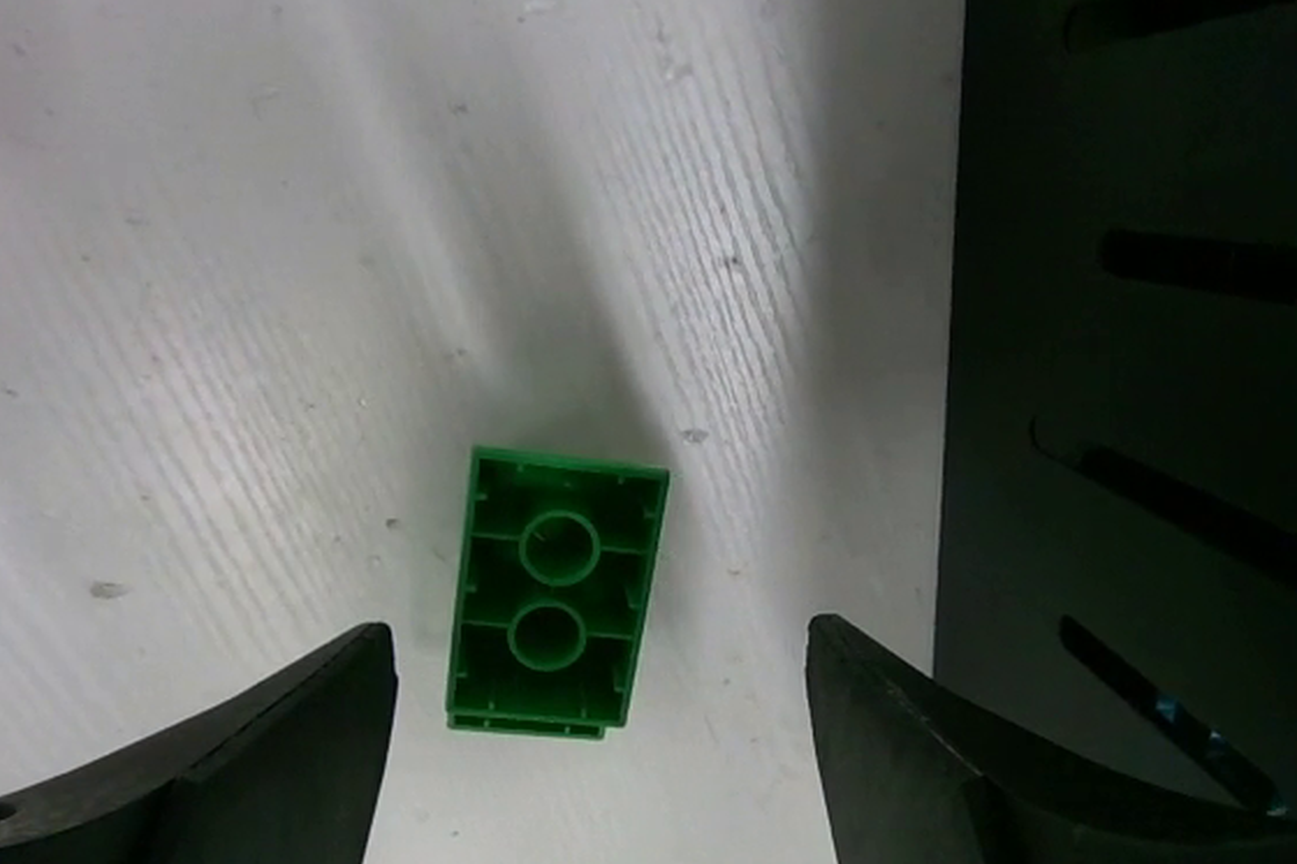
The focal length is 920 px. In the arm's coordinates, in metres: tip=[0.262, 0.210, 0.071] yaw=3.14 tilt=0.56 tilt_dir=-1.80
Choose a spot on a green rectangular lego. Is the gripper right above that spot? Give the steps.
Green rectangular lego: at (559, 526)
Spot straight below the gripper: (595, 618)
Gap right in the image ≈ -0.005 m
Gap up in the image ≈ 0.016 m
Image right, in the arm's axes = (cos(yaw), sin(yaw)) = (cos(3.14), sin(3.14)) = (-1.000, 0.002)
Image up, in the arm's axes = (-sin(yaw), cos(yaw)) = (-0.002, -1.000)
Move = gap right · image right + gap up · image up = -0.005 · (-1.000, 0.002) + 0.016 · (-0.002, -1.000) = (0.005, -0.016) m
Goal = tip + move = (0.262, 0.210) + (0.005, -0.016) = (0.267, 0.194) m
Length of the move = √(0.005² + (-0.016)²) = 0.017 m
Lined up (within 0.02 m)? 0.017 < 0.02, so yes
